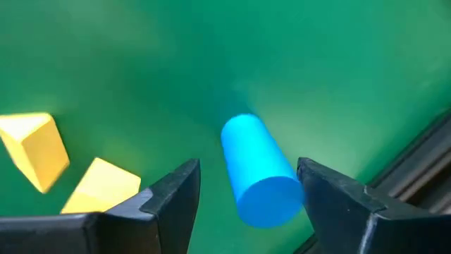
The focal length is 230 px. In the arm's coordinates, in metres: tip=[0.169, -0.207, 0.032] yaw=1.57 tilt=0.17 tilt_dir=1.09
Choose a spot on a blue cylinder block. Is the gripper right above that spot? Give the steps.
Blue cylinder block: pixel (255, 169)
Spot straight below the gripper: (252, 168)
Offset right in the picture ~ -0.002 m
Offset up in the picture ~ 0.009 m
Picture right, in the arm's axes = (cos(yaw), sin(yaw)) = (cos(1.57), sin(1.57)) = (0.001, 1.000)
Picture up, in the arm's axes = (-sin(yaw), cos(yaw)) = (-1.000, 0.001)
Move = offset right * picture right + offset up * picture up = -0.002 * (0.001, 1.000) + 0.009 * (-1.000, 0.001) = (-0.009, -0.002) m
Goal = tip + move = (0.169, -0.207) + (-0.009, -0.002) = (0.160, -0.209) m
Distance to move = sqrt((-0.009)**2 + (-0.002)**2) = 0.009 m
Lined up (within 0.02 m)? 0.009 < 0.02, so yes
